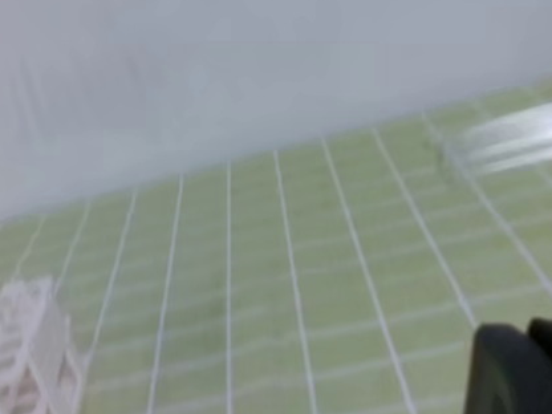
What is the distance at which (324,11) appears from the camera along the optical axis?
2.417 feet

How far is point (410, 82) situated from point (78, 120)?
318mm

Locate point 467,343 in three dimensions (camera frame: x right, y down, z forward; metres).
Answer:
(0.102, 0.073, 0.441)

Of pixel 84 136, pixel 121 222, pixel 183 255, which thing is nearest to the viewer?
pixel 183 255

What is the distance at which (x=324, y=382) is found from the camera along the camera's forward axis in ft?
1.434

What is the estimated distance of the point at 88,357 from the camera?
1.705 feet

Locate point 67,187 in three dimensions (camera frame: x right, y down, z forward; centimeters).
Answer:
(-20.9, -1.9, 79.7)

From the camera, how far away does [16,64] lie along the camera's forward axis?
74.5 centimetres

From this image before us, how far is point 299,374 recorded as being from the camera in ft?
1.471

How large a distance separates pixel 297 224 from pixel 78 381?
0.217m

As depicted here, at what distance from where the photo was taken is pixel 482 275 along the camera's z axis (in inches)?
19.59

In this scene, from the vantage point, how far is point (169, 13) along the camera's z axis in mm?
729

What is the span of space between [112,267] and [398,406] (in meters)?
0.302

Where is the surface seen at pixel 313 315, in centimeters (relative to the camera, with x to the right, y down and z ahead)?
(2.3, 6.7, 50.1)

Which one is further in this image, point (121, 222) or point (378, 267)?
point (121, 222)

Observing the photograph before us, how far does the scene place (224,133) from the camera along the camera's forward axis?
0.783 meters

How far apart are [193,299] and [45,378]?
0.149 m

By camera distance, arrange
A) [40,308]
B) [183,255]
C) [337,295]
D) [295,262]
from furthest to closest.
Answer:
1. [183,255]
2. [295,262]
3. [337,295]
4. [40,308]

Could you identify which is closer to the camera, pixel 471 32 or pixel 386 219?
pixel 386 219

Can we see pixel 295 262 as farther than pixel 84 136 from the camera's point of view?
No

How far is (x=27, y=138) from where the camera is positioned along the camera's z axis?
777 millimetres

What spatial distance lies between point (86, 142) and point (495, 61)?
15.49 inches

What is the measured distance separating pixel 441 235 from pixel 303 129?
0.865 feet
